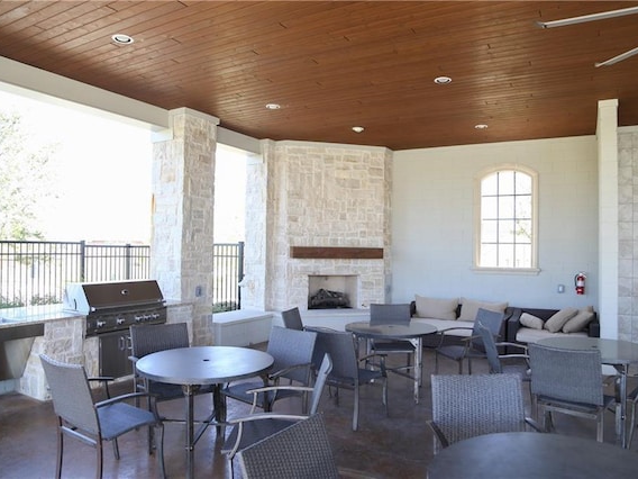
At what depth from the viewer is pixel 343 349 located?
397cm

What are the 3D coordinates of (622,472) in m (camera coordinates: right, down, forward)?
(1.10, 0.84, 1.71)

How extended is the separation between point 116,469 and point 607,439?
3.73 metres

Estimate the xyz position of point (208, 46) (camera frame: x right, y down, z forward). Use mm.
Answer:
(-980, -1709, 4245)

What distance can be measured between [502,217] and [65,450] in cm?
693

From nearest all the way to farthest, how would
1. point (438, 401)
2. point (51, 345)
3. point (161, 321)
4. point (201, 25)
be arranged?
1. point (438, 401)
2. point (201, 25)
3. point (51, 345)
4. point (161, 321)

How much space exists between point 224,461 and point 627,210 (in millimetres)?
6161

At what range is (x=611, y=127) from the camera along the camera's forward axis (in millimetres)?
5495

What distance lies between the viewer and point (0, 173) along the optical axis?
36.8ft

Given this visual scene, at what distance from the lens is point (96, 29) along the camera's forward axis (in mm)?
3925

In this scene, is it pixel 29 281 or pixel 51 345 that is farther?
pixel 29 281

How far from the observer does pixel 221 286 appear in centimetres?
851

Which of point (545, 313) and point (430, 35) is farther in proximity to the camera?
point (545, 313)

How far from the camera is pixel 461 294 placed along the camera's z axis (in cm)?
804

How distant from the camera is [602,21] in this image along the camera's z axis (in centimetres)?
358

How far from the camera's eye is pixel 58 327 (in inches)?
182

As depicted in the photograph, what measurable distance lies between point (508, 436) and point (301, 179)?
6.27 m

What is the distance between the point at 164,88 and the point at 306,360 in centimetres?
351

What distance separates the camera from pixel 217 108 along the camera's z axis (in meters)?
6.12

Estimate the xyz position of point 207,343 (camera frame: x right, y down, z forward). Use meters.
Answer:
(-1.48, 1.38, 6.36)

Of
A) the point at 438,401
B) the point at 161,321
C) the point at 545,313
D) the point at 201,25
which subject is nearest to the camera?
the point at 438,401

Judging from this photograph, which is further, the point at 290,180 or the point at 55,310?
the point at 290,180

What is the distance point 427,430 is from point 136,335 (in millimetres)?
2500
